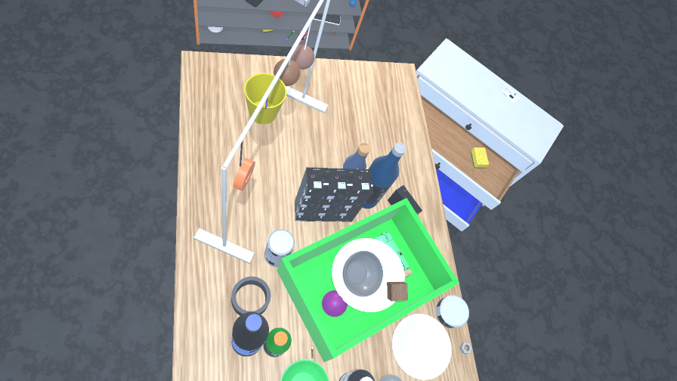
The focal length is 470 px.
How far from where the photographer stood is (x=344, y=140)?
1453mm

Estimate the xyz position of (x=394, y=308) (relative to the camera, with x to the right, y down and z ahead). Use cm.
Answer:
(15.2, 31.8, 127.3)

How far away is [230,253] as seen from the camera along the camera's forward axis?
1229 millimetres

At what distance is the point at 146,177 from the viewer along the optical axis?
88.58 inches

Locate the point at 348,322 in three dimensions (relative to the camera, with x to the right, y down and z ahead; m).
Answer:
(0.027, 0.343, 1.232)

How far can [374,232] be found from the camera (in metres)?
1.350

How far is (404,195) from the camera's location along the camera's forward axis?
132.9 centimetres

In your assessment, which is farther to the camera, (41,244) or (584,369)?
(584,369)

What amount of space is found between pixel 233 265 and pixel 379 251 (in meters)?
0.385

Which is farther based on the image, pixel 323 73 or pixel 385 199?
pixel 323 73

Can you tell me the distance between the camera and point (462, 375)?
48.97 inches

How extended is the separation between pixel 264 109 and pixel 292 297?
50.6 cm

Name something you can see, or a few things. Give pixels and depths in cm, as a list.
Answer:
- can [279, 246]: 114.9 cm
- ball [333, 304]: 117.8 cm
- cube [397, 291]: 117.8 cm

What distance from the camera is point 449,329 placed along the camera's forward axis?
1.286 m

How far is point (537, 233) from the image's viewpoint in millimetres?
2600

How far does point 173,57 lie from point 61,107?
1.987ft

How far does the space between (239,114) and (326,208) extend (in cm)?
41.8

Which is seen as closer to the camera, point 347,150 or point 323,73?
point 347,150
